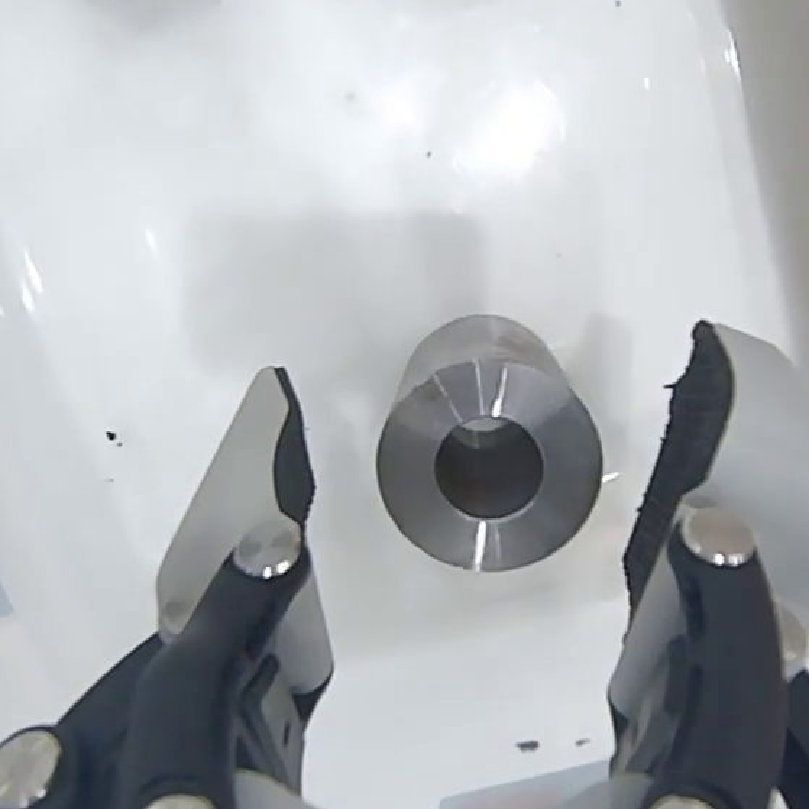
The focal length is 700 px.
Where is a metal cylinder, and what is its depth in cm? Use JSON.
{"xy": [489, 452], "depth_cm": 11.0}
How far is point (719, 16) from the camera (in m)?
0.143
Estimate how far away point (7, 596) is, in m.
0.176
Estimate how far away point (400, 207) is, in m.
0.154
